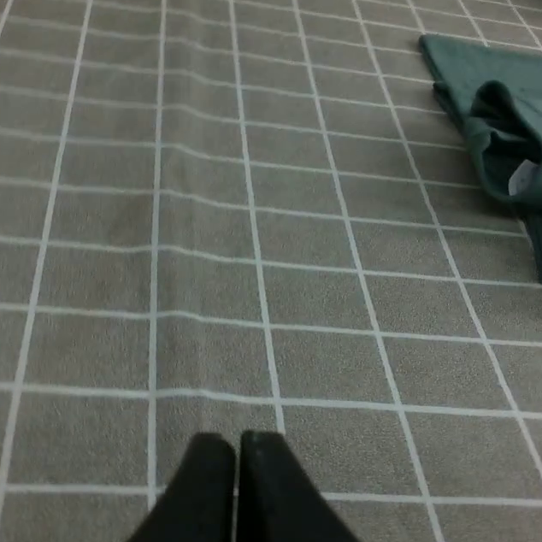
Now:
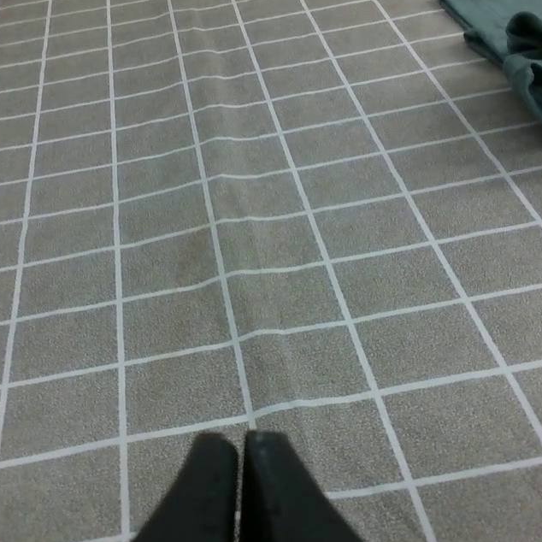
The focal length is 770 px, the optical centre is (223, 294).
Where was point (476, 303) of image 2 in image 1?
[386, 339]
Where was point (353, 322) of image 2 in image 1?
[270, 327]
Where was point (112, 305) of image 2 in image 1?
[36, 244]
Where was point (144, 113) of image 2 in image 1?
[113, 55]
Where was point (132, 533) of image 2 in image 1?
[8, 479]
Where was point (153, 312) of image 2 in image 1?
[76, 263]
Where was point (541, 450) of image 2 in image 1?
[417, 490]
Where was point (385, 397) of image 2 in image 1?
[285, 407]
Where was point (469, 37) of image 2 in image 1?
[438, 88]
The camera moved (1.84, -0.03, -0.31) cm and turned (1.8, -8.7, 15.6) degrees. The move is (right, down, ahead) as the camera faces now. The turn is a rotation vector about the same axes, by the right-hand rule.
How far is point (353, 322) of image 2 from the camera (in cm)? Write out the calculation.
In image 1: (270, 327)
Lens distortion: small
Without the rotation = (270, 327) rotated by (-1.8, 8.7, -15.6) degrees = (399, 322)
Shift in x = 399 − 353 = 46 px
Pixels from centre = 399 − 223 = 176 px
Depth = (focal length × move right − pixels from centre × move ahead) / shift = (770 × 1.84 − 176 × (-0.31)) / 46 = (1416.8 − (-54.56)) / 46 = 1471.36 / 46 = 32.0 cm
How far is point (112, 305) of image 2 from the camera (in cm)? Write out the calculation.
In image 1: (36, 244)
Lens distortion: small
Without the rotation = (36, 244) rotated by (-1.8, 8.7, -15.6) degrees = (152, 304)
Shift in x = 152 − 112 = 40 px
Pixels from centre = 152 − 223 = -71 px
Depth = (focal length × move right − pixels from centre × move ahead) / shift = (770 × 1.84 − (-71) × (-0.31)) / 40 = (1416.8 − 22.01) / 40 = 1394.79 / 40 = 34.9 cm
